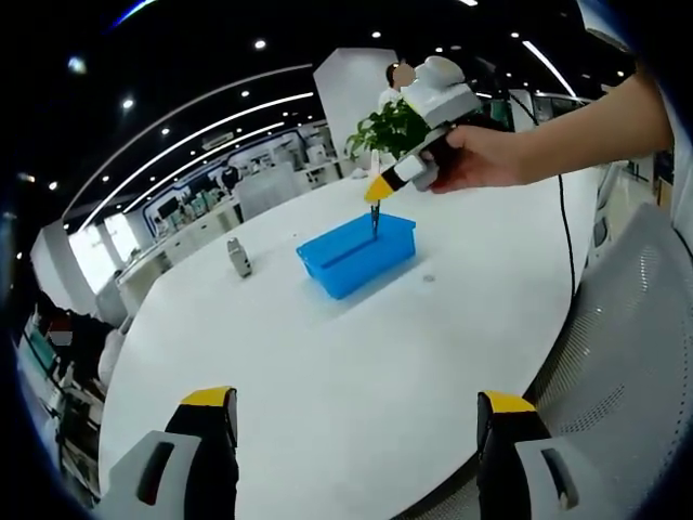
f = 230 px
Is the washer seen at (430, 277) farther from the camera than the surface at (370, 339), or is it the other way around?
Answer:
the washer seen at (430, 277)
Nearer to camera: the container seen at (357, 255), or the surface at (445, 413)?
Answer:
the surface at (445, 413)
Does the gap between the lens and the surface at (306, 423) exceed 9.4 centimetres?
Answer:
yes
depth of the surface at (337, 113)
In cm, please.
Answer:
around 269.1 centimetres
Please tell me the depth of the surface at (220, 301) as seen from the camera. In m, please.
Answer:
around 0.416 metres
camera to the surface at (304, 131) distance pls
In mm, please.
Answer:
around 4222 millimetres
